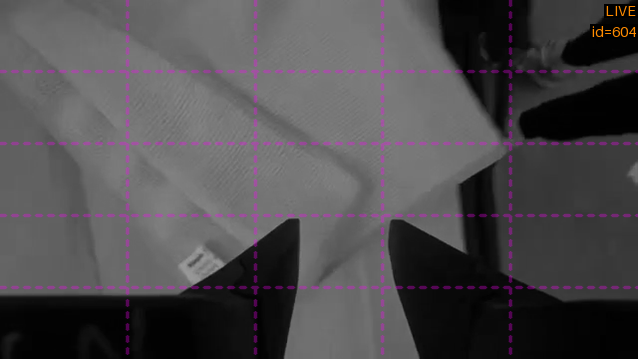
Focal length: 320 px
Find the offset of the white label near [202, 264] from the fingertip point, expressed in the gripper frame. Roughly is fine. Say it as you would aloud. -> Left by seven centimetres, then down by four centimetres, then forward by four centimetres
